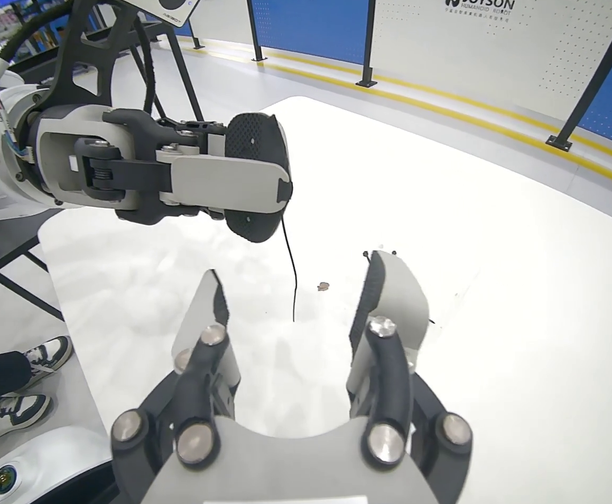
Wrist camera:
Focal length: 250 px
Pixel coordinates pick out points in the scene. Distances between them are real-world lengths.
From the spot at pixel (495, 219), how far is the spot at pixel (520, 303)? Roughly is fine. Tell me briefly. Roughly 5 in in a straight line.
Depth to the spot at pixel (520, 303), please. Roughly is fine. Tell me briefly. 10 in, roughly.
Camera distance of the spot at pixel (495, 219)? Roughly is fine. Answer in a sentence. It's roughly 13 in from the lens.
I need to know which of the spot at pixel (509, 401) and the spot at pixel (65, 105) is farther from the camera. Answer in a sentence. The spot at pixel (509, 401), it's more distant.
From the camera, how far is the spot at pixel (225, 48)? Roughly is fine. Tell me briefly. Close to 100 in.
